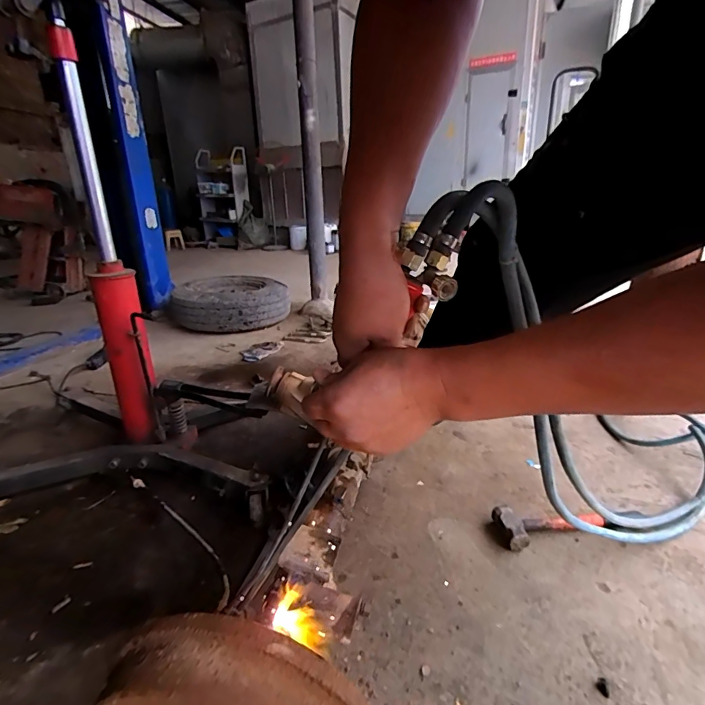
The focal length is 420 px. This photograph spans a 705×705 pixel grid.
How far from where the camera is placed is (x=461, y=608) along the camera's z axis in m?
0.758

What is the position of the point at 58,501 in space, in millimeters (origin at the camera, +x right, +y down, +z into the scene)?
(-720, 364, 1035)

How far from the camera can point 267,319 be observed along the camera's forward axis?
232.1 centimetres

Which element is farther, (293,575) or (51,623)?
(51,623)

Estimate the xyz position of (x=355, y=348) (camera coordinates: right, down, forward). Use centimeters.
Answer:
(0.2, -0.4, 38.6)

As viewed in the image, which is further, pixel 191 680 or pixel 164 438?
pixel 164 438

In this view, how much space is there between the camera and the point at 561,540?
2.937 ft

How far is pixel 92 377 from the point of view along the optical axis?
172.7cm

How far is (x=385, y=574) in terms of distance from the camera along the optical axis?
2.729ft

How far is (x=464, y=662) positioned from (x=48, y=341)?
2294mm

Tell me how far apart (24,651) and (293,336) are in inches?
64.14

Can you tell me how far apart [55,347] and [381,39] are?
2245 millimetres

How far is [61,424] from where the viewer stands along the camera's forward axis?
1.361m

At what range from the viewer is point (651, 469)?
3.630 feet

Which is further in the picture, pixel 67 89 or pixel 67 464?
pixel 67 464

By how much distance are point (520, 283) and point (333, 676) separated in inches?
18.08

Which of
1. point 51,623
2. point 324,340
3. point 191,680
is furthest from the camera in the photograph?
point 324,340

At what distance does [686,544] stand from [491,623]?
0.467 metres

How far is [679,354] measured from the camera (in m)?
0.226

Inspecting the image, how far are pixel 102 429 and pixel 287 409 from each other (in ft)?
2.076

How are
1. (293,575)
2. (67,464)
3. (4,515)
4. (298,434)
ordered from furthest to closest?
(298,434) > (67,464) > (4,515) > (293,575)

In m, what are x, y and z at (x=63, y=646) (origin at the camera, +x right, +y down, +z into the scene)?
(-0.477, 0.487, 0.701)

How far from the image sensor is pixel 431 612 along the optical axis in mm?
753
